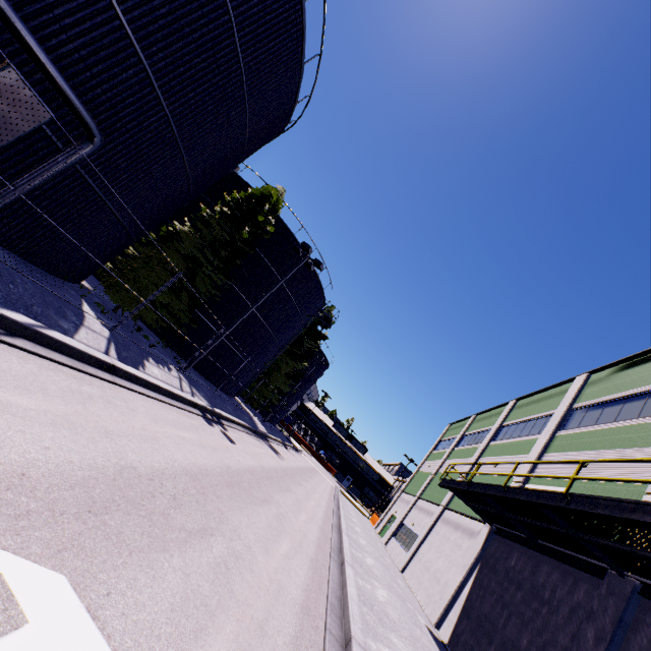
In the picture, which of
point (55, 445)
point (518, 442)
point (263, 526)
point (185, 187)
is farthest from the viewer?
point (518, 442)

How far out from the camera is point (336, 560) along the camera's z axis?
10.2m

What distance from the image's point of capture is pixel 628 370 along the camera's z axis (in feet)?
50.4

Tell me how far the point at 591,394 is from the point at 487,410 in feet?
47.2

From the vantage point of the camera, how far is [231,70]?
10.8 metres

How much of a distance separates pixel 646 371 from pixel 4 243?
23774mm

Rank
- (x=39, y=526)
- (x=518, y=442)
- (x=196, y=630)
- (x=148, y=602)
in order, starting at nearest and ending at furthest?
(x=39, y=526) → (x=148, y=602) → (x=196, y=630) → (x=518, y=442)

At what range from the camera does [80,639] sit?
7.82ft

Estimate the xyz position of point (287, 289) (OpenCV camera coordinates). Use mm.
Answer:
(-3065, -2902, 26156)

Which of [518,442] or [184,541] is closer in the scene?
[184,541]

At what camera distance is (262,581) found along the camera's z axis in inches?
212

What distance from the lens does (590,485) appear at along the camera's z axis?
40.0 ft

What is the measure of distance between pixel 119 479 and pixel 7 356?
2.51 meters

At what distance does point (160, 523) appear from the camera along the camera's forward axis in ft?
14.4

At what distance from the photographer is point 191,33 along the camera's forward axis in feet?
30.1

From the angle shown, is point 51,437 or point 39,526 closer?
point 39,526

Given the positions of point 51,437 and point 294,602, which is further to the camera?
point 294,602

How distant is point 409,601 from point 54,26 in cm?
2270

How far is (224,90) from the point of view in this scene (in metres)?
11.0

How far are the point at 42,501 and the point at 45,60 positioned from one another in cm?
913

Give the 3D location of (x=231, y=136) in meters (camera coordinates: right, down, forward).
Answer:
(-3.77, -7.56, 13.04)

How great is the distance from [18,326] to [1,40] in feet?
20.8

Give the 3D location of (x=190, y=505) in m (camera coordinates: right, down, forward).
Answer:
(-2.31, 3.08, 5.58)
